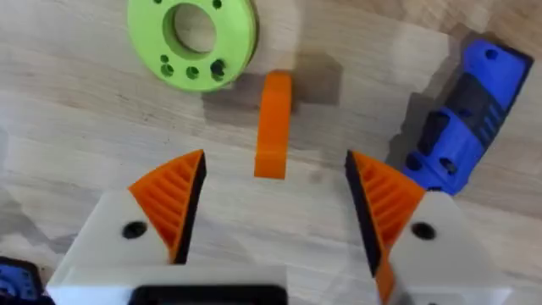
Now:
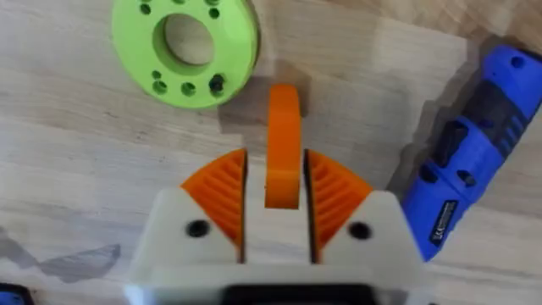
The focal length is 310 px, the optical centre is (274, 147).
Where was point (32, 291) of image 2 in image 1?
[40, 268]
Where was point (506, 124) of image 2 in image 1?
[484, 113]
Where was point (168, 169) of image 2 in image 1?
[172, 151]
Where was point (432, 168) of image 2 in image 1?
[417, 156]
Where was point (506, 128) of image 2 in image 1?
[484, 117]
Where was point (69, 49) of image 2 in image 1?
[88, 35]
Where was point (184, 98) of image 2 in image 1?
[188, 81]
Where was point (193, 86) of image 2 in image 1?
[197, 71]
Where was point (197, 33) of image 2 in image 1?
[203, 23]
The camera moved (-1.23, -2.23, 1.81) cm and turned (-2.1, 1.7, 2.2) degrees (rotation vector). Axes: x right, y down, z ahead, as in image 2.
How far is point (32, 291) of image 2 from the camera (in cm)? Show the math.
In image 1: (40, 268)
Lens distortion: small
Without the rotation = (40, 268) rotated by (2.1, -1.7, -2.2) degrees = (33, 267)
Parallax in y = 267 - 291 = -24 px
Pixels from centre = 267 - 147 = 120 px
Depth = (focal length × move down - pixels from centre × move ahead) / parallax = (310 × (-2.23) - 120 × 1.81) / (-24) = (-691.3 - 217.2) / (-24) = -908.5 / (-24) = 37.9 cm
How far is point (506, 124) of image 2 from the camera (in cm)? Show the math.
In image 1: (484, 113)
Lens distortion: small
Without the rotation = (484, 113) rotated by (2.1, -1.7, -2.2) degrees = (470, 94)
Parallax in x = 470 - 506 = -36 px
Pixels from centre = 470 - 274 = 196 px
Depth = (focal length × move right - pixels from centre × move ahead) / parallax = (310 × (-1.23) - 196 × 1.81) / (-36) = (-381.3 - 354.76) / (-36) = -736.06 / (-36) = 20.4 cm
